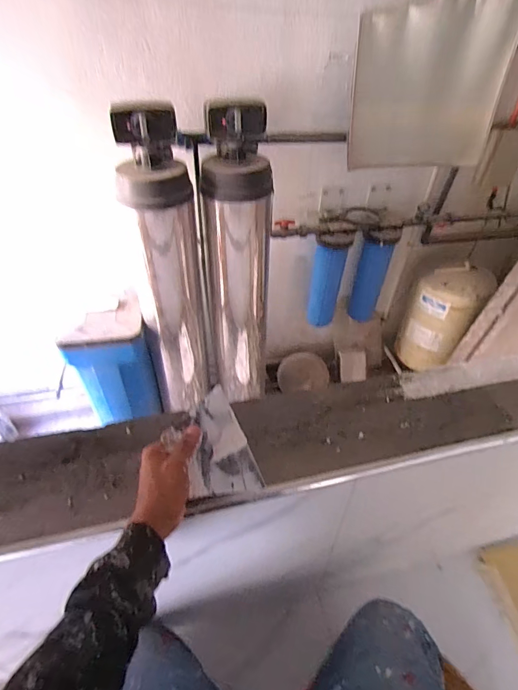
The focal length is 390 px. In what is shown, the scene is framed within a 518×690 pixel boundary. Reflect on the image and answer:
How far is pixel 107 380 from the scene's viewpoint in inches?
73.20

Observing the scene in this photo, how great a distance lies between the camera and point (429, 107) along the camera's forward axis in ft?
5.330

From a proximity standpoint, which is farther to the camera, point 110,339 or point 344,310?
point 344,310

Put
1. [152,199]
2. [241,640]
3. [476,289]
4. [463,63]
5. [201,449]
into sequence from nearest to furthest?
[201,449], [241,640], [152,199], [463,63], [476,289]

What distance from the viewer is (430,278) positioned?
2.156 meters

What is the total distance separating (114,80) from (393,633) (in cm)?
199.8

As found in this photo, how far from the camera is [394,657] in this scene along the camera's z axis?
0.600m

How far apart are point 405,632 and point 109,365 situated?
155.6 centimetres

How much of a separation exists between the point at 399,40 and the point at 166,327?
1.475 m

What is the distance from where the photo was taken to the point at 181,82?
1558 mm

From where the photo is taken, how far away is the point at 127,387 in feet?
6.322

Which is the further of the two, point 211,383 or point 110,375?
point 211,383

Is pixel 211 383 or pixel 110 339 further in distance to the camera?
pixel 211 383

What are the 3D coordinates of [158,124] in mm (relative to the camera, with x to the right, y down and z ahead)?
(-333, -729, 1266)

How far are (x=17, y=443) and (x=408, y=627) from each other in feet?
2.307

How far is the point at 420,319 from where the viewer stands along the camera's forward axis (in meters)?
2.304

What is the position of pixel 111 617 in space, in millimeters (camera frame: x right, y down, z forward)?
(-134, 248, 351)

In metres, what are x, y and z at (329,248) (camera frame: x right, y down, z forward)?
(0.379, -0.522, 2.075)

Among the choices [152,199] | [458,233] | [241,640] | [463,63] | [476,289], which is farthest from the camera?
[458,233]

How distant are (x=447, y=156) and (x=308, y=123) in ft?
2.153

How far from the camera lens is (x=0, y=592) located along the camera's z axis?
803 mm

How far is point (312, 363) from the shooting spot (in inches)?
103.76

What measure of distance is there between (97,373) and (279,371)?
1193mm
